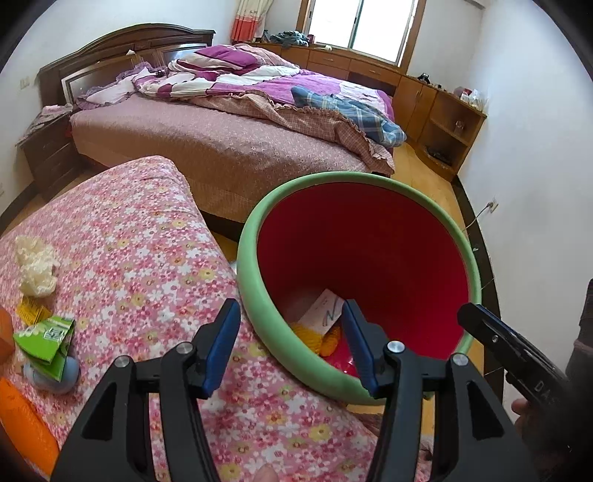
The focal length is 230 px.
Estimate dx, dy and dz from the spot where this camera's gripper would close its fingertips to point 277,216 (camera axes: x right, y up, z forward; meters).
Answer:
(-0.016, 0.063, 0.088)

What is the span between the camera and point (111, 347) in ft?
0.369

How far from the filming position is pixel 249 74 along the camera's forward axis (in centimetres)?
113.6

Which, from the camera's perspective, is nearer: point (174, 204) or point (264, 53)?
point (174, 204)

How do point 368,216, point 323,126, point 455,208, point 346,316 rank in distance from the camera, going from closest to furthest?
1. point 346,316
2. point 368,216
3. point 323,126
4. point 455,208

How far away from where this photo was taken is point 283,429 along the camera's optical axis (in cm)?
10.2

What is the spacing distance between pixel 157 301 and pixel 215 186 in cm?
58.9

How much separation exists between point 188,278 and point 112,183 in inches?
8.10

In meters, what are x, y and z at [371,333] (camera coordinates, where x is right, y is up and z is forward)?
(0.032, -0.037, 0.085)

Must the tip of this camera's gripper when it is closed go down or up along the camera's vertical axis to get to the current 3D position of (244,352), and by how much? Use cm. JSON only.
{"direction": "down", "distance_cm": 3.3}

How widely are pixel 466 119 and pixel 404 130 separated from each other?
31.22 inches

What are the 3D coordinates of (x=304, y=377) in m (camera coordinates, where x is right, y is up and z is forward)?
(0.006, -0.078, 0.118)

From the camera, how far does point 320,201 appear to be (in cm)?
26.0

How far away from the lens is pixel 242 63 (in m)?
1.131

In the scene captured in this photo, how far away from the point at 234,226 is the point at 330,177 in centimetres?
56.3

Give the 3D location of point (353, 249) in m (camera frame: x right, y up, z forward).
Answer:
(0.087, -0.006, 0.324)

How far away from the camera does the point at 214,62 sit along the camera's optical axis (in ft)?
3.537

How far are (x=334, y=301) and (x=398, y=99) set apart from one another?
8.867 feet

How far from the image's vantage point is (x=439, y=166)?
5.892 ft

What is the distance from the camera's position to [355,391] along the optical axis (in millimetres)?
111

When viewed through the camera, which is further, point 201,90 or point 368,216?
point 201,90

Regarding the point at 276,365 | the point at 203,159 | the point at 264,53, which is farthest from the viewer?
the point at 264,53

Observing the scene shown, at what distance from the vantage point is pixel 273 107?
619 millimetres

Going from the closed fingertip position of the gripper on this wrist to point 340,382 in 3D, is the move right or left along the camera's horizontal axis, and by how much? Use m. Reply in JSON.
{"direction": "right", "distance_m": 0.027}

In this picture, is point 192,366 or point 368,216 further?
point 368,216

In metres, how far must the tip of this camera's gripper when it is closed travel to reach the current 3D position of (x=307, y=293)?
0.248

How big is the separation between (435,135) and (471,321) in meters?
2.552
